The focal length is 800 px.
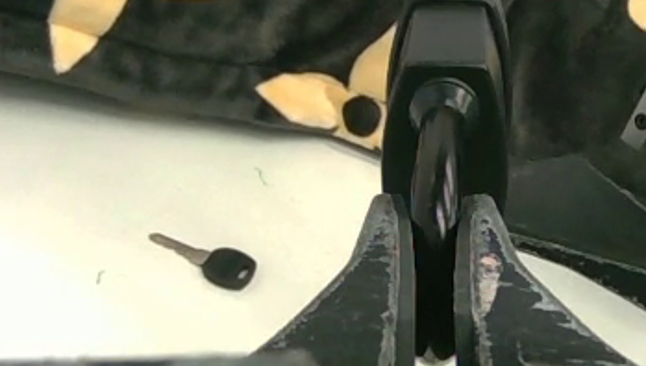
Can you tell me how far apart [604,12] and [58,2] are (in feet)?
1.202

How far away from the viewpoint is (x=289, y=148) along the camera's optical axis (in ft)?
1.919

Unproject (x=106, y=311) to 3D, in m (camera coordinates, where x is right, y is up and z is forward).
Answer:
(-0.108, -0.065, 0.440)

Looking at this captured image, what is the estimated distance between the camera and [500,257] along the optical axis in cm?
10.7

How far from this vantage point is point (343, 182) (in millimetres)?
574

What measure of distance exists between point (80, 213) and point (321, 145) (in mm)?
183

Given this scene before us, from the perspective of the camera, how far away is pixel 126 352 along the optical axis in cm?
42.4

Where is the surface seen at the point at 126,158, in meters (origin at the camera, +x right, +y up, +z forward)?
(-0.122, 0.017, 0.533)

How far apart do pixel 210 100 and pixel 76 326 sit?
181mm

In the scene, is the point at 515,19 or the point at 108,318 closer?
the point at 108,318

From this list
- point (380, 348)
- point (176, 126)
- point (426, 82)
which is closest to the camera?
point (380, 348)

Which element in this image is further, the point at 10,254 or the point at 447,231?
the point at 10,254

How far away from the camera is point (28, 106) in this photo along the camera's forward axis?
54.5 centimetres

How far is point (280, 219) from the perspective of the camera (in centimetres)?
52.8

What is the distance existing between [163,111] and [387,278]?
0.494 metres

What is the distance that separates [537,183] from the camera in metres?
0.241

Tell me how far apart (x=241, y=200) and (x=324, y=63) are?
0.114 m

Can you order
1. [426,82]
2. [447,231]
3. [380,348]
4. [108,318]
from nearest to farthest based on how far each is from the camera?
[380,348]
[447,231]
[426,82]
[108,318]

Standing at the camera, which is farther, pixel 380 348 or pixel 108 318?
pixel 108 318

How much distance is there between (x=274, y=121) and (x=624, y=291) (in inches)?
14.62

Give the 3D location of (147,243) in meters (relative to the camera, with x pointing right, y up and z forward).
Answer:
(-0.098, -0.033, 0.482)

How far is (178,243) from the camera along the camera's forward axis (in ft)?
1.595

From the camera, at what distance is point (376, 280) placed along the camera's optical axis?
10.1 centimetres
